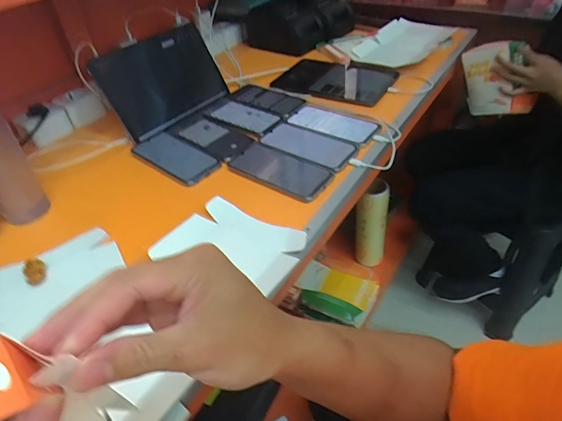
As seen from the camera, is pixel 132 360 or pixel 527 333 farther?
pixel 527 333

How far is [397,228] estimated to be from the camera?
1404 millimetres

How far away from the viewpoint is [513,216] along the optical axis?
1220mm

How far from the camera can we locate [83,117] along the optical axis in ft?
2.55

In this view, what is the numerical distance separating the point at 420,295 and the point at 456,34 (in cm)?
88.0

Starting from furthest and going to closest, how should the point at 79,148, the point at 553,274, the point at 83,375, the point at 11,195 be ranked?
the point at 553,274, the point at 79,148, the point at 11,195, the point at 83,375

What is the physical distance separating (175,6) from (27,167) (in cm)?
56.3

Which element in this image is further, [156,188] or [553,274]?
[553,274]

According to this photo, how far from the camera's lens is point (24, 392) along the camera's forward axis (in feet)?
0.51

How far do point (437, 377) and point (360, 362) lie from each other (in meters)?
0.09

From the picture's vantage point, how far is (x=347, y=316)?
98.9cm

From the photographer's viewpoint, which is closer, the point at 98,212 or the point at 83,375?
the point at 83,375

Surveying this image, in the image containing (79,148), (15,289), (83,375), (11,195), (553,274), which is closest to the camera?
(83,375)

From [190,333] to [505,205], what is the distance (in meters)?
1.26

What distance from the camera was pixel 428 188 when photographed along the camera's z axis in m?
1.29

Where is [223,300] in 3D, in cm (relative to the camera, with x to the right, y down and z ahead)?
(-3.1, 4.9, 20.7)

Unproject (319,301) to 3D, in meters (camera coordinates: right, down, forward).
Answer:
(0.105, 0.246, 1.026)

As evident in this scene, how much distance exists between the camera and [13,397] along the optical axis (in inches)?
6.02

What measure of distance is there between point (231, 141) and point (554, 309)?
1368 millimetres

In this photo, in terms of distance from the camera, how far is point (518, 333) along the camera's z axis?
1400 millimetres

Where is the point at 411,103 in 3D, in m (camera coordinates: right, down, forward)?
(0.311, -0.255, 0.900)

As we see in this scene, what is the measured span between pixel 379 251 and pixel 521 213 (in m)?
0.46

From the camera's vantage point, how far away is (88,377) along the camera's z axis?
0.17 meters
